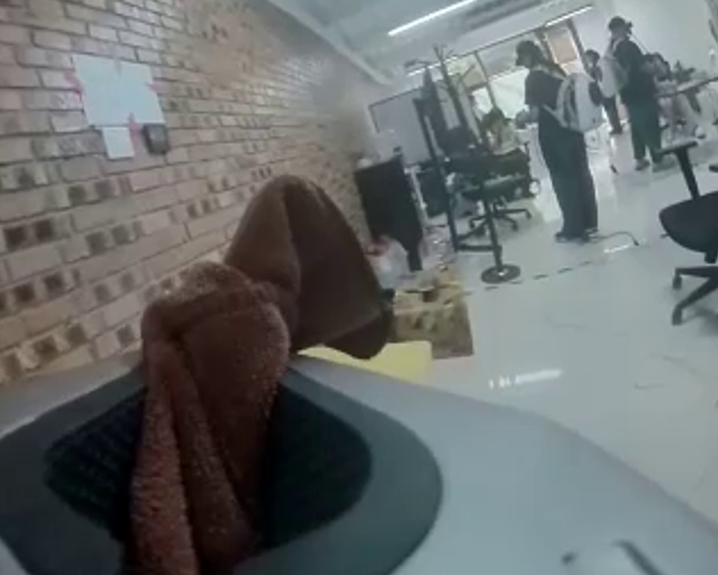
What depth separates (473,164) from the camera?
9.684 ft

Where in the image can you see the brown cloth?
[221,396]

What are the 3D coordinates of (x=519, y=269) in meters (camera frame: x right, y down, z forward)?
(1.230, -0.094, 2.800)

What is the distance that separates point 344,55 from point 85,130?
413.8cm

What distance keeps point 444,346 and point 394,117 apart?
3068 millimetres

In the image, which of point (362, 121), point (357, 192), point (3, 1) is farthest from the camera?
point (362, 121)

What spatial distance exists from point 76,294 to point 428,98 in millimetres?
2888

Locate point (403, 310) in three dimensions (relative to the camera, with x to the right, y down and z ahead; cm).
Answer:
(24.6, 12.7, 207.6)

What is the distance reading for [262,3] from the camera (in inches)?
68.32

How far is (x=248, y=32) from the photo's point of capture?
1494 millimetres

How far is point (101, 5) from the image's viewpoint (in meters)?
0.586

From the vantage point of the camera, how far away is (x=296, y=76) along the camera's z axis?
2051 millimetres

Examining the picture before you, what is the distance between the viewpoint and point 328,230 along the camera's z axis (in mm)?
115

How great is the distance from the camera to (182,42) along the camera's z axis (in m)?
0.957

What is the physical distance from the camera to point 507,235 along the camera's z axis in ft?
11.667

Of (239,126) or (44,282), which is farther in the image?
(239,126)

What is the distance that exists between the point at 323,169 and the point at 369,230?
890 millimetres

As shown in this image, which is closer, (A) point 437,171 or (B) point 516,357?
(B) point 516,357
